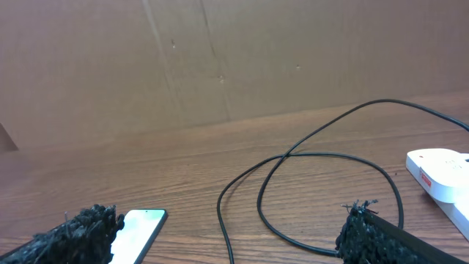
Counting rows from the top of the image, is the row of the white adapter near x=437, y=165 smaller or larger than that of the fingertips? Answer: smaller
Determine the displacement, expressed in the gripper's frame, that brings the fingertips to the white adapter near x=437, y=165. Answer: 234 mm right, 77 mm down and 159 mm forward
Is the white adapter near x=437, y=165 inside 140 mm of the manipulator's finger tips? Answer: no
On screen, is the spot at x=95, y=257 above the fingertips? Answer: no
